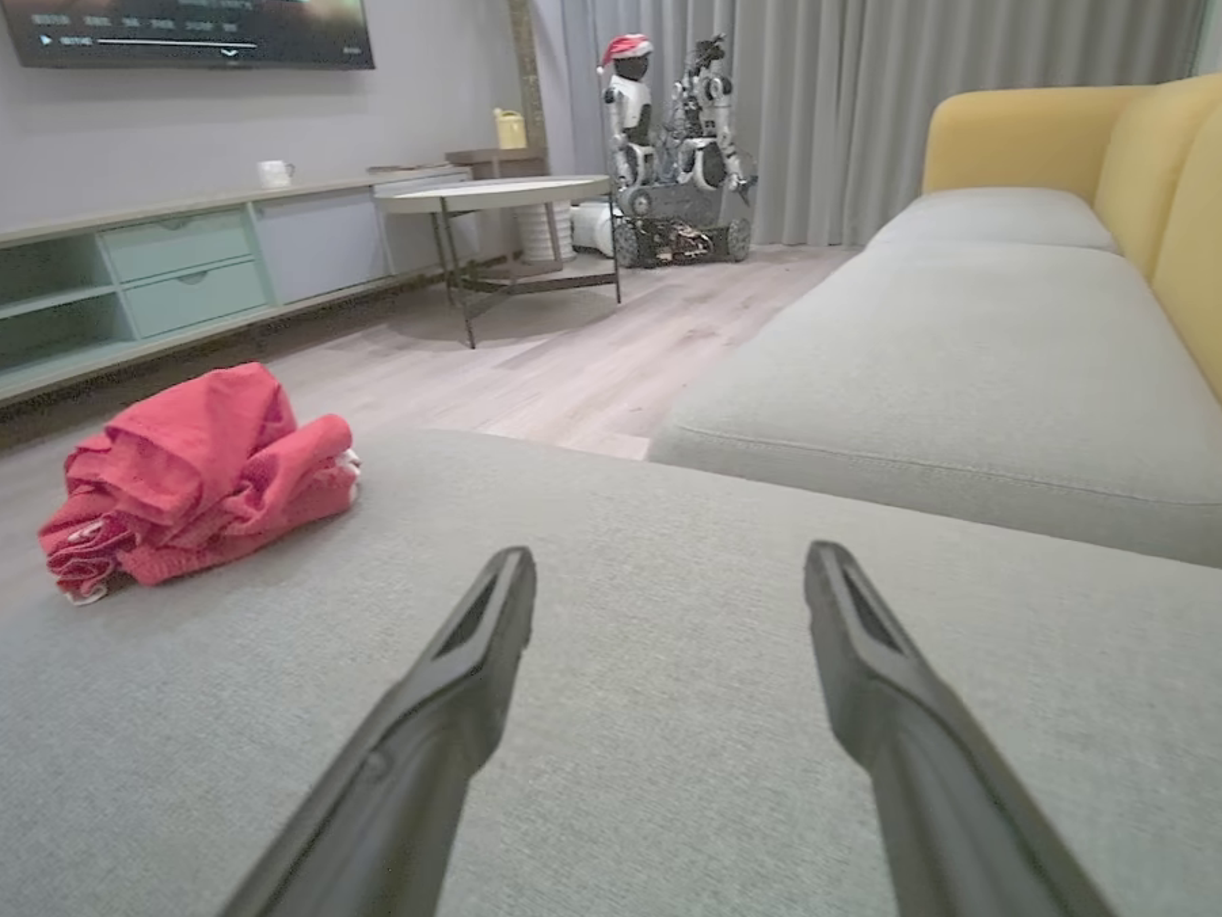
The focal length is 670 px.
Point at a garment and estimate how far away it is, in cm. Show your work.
Location: (193, 479)
Endpoints: (155, 395), (227, 564)
Size in pixels = sqrt((227 - 155)**2 + (564 - 395)**2) = 184 px
Actual size ~ 11.5 cm
Distance from the camera = focal length * actual size / size in pixels = 670 * 11.5 / 184 = 41.9 cm
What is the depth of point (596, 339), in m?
2.215
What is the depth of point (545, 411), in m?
1.679
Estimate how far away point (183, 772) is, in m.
0.287
